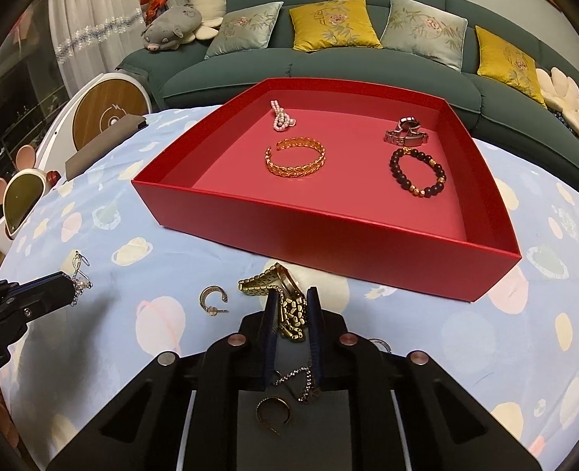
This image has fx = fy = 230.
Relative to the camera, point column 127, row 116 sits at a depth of 41.0 cm.
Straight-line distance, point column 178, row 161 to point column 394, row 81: 74.6 cm.
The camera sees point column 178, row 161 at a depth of 17.5 cm.
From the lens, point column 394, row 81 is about 58.5 cm away.
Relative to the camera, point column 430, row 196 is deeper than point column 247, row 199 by 5.7 cm.
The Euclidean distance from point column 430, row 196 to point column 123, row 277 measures 25.6 cm.
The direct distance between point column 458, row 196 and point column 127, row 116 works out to 64.6 cm.
